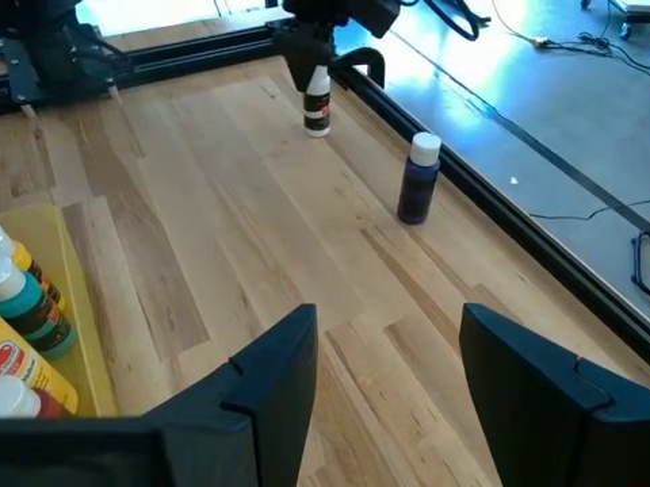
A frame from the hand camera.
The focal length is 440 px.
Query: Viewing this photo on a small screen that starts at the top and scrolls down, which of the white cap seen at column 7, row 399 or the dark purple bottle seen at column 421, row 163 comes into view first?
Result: the dark purple bottle
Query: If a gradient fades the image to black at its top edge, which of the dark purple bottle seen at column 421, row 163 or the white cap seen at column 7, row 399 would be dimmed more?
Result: the dark purple bottle
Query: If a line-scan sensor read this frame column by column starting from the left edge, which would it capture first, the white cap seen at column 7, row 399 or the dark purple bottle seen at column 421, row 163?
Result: the white cap
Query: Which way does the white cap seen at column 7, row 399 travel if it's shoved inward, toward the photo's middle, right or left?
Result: right
